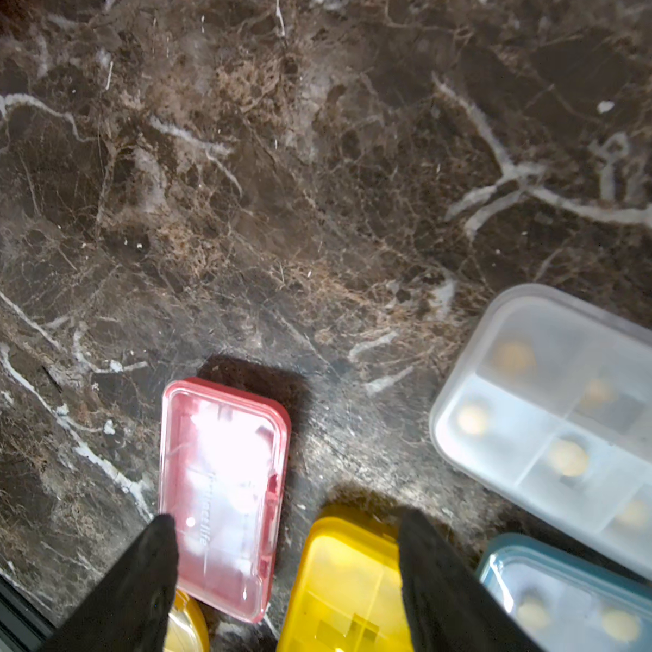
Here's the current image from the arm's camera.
How far does the red box seen at 225,428 sit from the yellow box seen at 345,614? (in cm) Digits only.
=> 9.6
Tell me how far into the scene the red box seen at 225,428 sits, measured from the camera. (in cm) Digits only.
=> 17.0
Find the depth of the yellow box seen at 345,614. (in cm) Digits only.
=> 16.7
Compute the real length of the red box seen at 225,428. (in cm) Digits only.
=> 11.4
